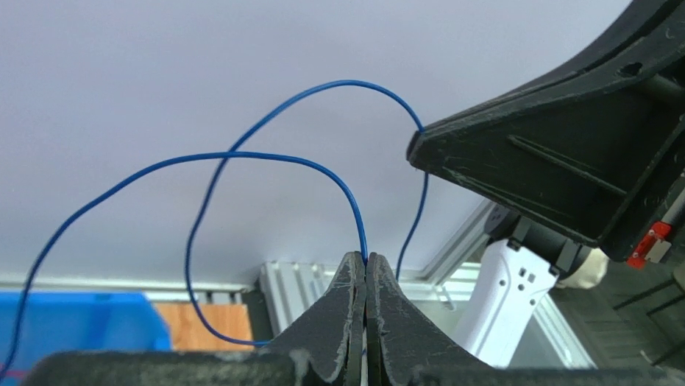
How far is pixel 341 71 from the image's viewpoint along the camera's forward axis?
0.483m

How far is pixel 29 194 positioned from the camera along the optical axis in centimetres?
47.9

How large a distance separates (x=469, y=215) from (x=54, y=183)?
546 millimetres

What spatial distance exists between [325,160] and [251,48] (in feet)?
0.543

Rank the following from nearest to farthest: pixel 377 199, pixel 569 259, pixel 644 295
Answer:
pixel 569 259
pixel 377 199
pixel 644 295

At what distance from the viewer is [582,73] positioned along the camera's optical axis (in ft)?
0.570

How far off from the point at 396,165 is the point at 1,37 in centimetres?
40.8

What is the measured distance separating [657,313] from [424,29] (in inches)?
113.35

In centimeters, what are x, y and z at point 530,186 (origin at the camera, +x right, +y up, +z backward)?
(7.3, 0.3, -18.0)

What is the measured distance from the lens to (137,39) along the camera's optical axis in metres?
0.406

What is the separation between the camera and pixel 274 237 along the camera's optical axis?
0.631 meters

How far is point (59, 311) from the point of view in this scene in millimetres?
389

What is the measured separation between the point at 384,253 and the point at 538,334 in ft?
1.025

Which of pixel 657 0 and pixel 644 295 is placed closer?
pixel 657 0

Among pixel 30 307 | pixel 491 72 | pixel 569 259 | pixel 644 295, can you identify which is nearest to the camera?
pixel 30 307

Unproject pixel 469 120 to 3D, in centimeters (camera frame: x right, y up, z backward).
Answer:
(4.7, 2.7, -17.4)

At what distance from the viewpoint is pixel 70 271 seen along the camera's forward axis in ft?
1.852

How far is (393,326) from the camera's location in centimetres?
8.8

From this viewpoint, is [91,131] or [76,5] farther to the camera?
[91,131]

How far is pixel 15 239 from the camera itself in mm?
510

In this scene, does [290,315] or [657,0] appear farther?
[290,315]

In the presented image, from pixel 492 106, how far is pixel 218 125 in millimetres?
360

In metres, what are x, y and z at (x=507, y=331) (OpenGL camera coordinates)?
(0.151, -0.126, -0.425)
